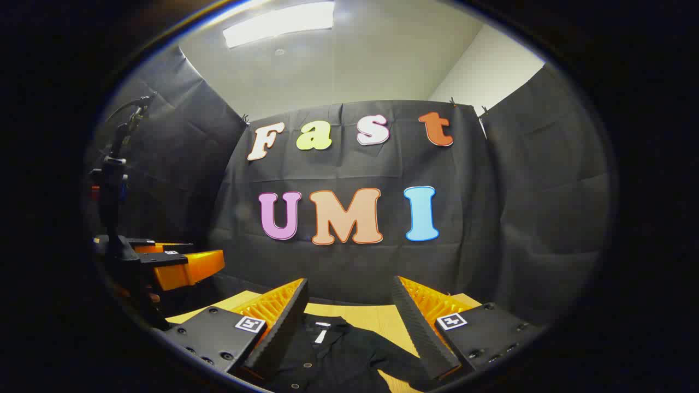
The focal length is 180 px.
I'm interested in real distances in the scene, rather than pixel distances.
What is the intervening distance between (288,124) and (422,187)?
3.333 feet

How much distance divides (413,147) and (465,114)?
59.3 cm

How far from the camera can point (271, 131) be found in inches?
43.85

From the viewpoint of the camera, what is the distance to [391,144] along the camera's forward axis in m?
0.95

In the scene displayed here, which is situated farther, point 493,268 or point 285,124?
point 285,124

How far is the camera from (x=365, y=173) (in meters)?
0.95

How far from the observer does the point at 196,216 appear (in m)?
0.85

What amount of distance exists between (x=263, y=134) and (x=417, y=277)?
1.46m

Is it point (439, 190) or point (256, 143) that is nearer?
point (439, 190)

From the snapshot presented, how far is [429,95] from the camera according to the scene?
6.289 feet

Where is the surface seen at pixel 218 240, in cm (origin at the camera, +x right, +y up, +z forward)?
(-90.5, -22.2, 103.4)

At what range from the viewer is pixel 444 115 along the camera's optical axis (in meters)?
0.92

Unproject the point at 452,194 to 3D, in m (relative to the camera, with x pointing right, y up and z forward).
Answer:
(0.571, 0.115, 0.837)

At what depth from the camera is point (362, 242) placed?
0.90 meters

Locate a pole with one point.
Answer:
(114, 180)

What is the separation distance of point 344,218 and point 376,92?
213.0 cm

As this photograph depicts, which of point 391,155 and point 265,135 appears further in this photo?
point 265,135

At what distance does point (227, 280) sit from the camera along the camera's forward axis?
0.97 metres
